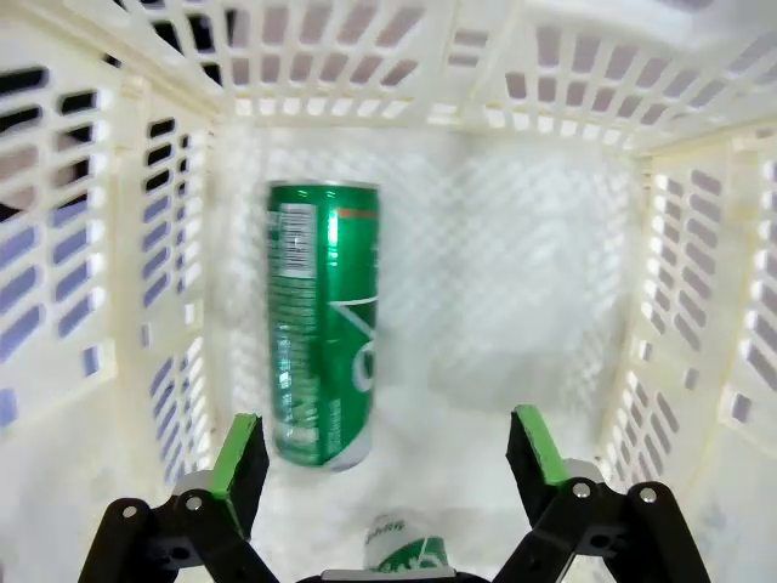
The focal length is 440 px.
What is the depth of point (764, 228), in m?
0.12
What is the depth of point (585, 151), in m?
0.21
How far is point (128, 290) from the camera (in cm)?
14.7
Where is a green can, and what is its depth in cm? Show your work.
Location: (322, 321)
Opposite edges: (268, 326), (374, 326)
Span in pixels = 374 − 268 = 106 px
Actual span ≈ 4.5 cm
Distance from the camera = focal length × actual span ÷ span in pixels = 440 × 4.5 ÷ 106 = 18.7 cm
